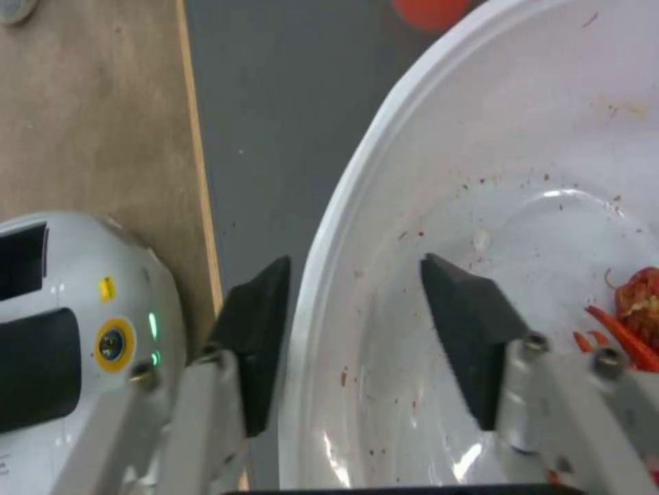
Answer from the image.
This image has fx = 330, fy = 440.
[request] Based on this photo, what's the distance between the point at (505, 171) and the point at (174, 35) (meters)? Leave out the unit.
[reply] 1.232
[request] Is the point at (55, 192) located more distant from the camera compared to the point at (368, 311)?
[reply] Yes.
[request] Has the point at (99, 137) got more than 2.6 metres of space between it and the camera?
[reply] No.
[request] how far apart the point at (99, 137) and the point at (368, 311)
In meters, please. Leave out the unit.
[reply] 1.223
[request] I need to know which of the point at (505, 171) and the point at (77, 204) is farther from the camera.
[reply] point at (77, 204)
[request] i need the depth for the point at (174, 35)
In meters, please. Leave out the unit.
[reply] 1.114
